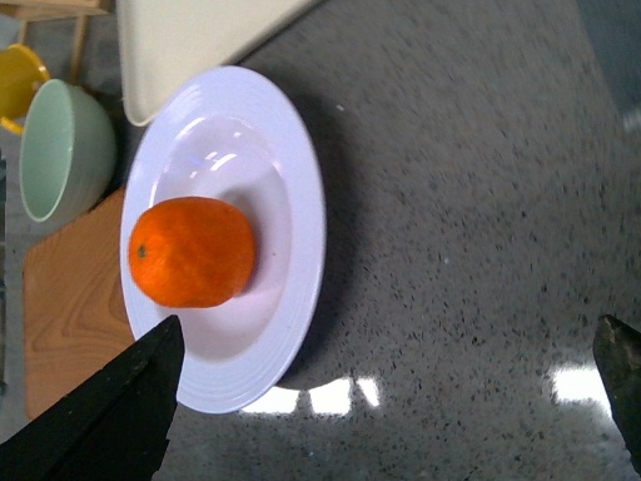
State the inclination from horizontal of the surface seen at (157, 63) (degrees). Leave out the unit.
3
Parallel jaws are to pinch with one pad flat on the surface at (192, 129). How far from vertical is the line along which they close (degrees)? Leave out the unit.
30
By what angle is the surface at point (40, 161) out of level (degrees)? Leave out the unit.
30
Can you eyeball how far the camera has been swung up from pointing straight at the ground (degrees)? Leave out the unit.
45
